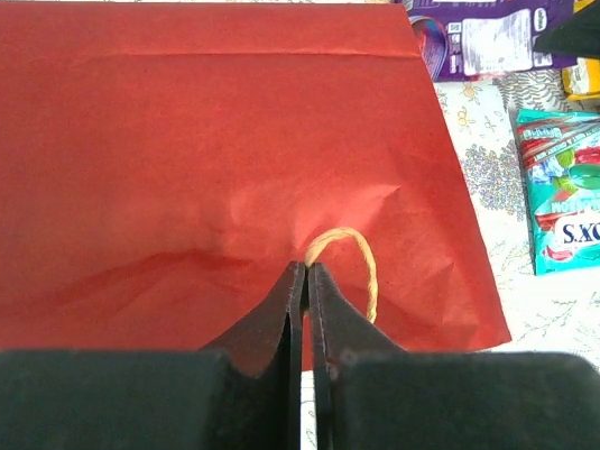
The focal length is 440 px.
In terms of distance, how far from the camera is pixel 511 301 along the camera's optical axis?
44.4 centimetres

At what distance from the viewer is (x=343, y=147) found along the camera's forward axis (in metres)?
0.277

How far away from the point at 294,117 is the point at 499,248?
11.44 inches

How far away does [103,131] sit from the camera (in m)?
0.252

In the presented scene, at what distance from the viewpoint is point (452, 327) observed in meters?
0.241

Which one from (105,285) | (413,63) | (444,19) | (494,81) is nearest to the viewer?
(105,285)

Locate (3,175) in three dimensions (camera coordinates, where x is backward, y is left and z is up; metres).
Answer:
(-0.248, 0.167, 0.028)

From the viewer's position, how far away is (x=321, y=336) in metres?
0.085

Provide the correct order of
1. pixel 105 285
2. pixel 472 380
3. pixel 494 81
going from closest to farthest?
1. pixel 472 380
2. pixel 105 285
3. pixel 494 81

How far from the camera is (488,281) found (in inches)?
10.55

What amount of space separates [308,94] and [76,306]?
18.4 cm

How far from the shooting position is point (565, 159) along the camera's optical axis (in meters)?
0.454

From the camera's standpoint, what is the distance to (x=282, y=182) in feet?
0.860

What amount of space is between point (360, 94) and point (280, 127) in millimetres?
62

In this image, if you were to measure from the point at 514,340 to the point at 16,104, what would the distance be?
0.467 metres

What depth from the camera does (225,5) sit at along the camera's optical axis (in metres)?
0.300

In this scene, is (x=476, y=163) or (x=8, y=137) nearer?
(x=8, y=137)

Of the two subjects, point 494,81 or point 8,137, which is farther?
point 494,81

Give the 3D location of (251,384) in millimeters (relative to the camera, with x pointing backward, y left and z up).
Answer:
(-44, 5, -16)

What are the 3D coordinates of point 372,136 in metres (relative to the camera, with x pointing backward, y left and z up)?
(-0.285, -0.048, 0.058)

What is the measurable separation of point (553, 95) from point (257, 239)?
43.2 centimetres

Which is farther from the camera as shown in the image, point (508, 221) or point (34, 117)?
point (508, 221)

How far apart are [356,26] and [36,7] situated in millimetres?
214
